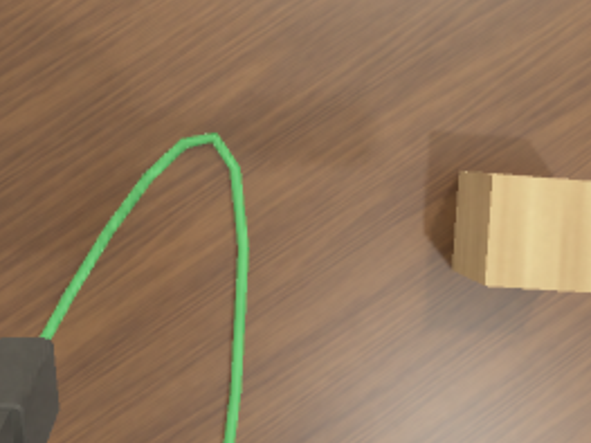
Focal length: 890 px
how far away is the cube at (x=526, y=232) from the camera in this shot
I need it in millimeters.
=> 241
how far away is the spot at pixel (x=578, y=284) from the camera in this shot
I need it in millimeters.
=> 244
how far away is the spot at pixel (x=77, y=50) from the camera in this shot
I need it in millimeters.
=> 252
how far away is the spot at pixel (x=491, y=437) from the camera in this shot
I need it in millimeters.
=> 276
